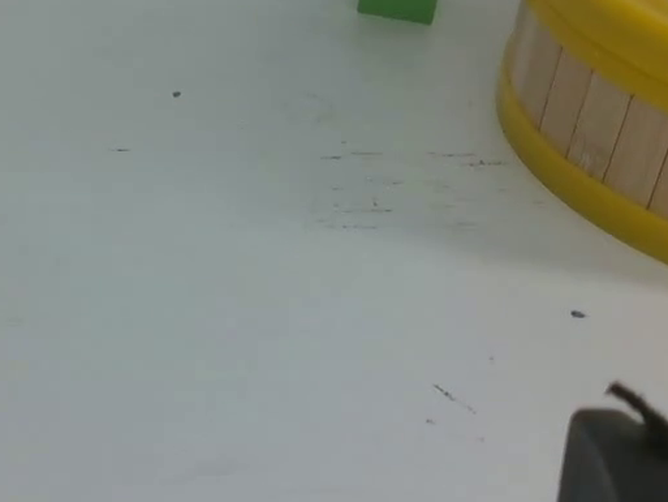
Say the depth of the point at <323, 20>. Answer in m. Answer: Roughly 0.524 m.
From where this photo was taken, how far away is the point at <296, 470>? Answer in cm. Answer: Roughly 31.0 cm.
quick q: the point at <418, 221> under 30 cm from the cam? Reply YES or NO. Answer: NO.
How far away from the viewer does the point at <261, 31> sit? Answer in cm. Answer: Roughly 50.7 cm.
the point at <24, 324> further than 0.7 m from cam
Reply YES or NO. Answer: NO.
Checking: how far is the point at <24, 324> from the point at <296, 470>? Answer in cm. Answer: Roughly 9.2 cm.
